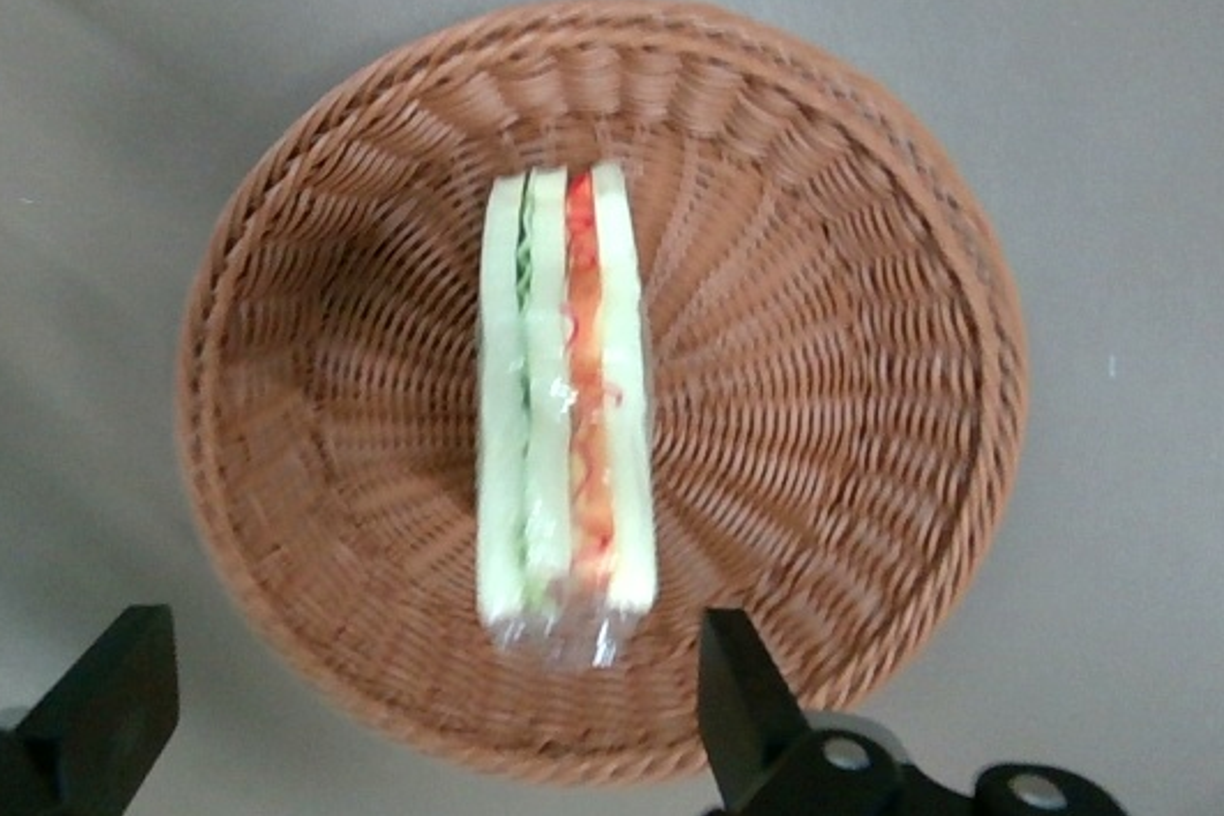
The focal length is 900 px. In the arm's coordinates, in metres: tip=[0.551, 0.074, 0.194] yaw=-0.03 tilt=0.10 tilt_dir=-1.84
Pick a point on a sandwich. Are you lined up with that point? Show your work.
Sandwich: pixel (563, 416)
Spot straight below the gripper: (477, 411)
Offset right in the picture ≈ 0.025 m
Offset up in the picture ≈ 0.001 m
Picture right, in the arm's axes = (cos(yaw), sin(yaw)) = (cos(-0.03), sin(-0.03)) = (1.000, -0.030)
Picture up, in the arm's axes = (-sin(yaw), cos(yaw)) = (0.030, 1.000)
Move = offset right × picture right + offset up × picture up = 0.025 × (1.000, -0.030) + 0.001 × (0.030, 1.000) = (0.025, 0.000) m
Target = tip + move = (0.551, 0.074) + (0.025, 0.000) = (0.576, 0.074) m
Length of the move = √(0.025² + 0.000²) = 0.025 m
Lined up (within 0.02 m)? 0.025 ≥ 0.02, so no
